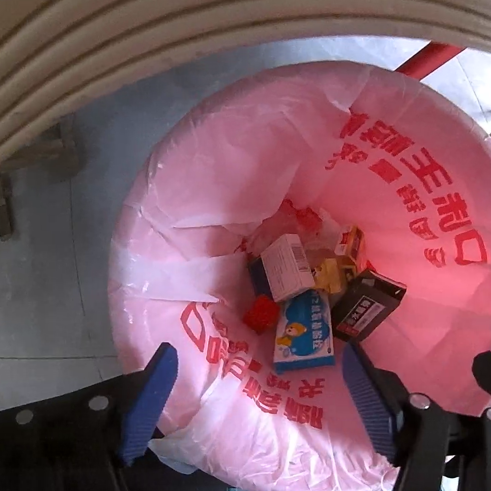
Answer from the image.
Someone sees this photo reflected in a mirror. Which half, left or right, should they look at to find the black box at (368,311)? Left
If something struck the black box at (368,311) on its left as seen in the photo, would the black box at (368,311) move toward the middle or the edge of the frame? The edge
